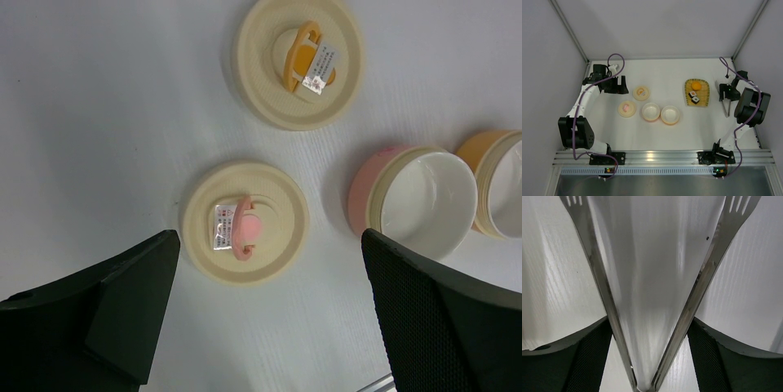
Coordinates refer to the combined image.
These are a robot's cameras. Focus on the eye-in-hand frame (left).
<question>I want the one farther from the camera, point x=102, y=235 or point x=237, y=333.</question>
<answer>Between point x=102, y=235 and point x=237, y=333, the greater distance from the camera belongs to point x=237, y=333.</answer>
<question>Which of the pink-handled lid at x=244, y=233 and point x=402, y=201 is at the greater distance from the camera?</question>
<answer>When the pink-handled lid at x=244, y=233 and point x=402, y=201 are compared by camera distance, the farther is point x=402, y=201.</answer>
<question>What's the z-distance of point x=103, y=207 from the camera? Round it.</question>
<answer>As far as I can tell, point x=103, y=207 is 26 centimeters from the camera.</answer>
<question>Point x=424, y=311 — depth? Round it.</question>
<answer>The distance from the camera to point x=424, y=311 is 9 centimeters.</answer>
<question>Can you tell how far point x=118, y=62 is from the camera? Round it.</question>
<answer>From the viewpoint of this photo, point x=118, y=62 is 24 centimeters away.</answer>
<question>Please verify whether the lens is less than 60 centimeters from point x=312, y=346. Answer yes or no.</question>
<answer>yes</answer>
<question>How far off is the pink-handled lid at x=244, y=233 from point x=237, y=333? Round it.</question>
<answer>In the real scene, point x=237, y=333 and the pink-handled lid at x=244, y=233 are separated by 11 centimeters, point to point.</answer>
